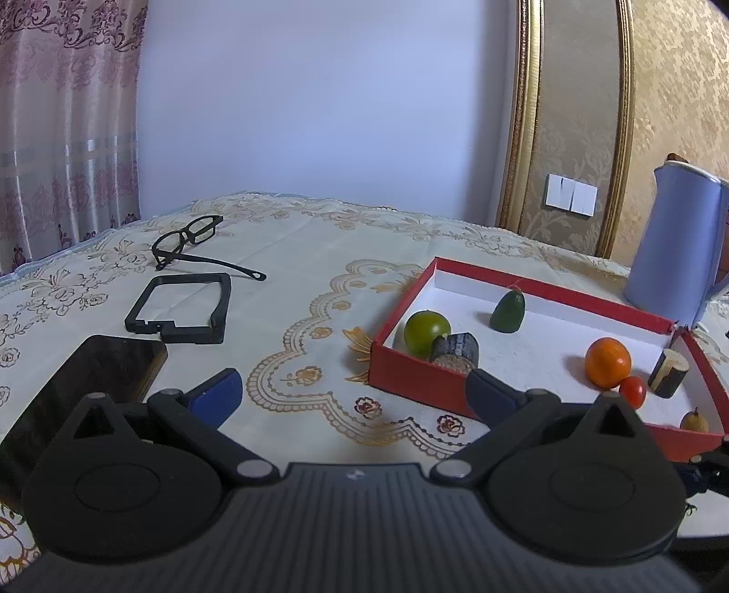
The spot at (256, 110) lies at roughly 90.6 centimeters from the camera.
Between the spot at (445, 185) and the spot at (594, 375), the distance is 81.2 centimeters.
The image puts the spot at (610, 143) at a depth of 71.3 centimeters.
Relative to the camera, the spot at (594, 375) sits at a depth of 21.7 centimeters.
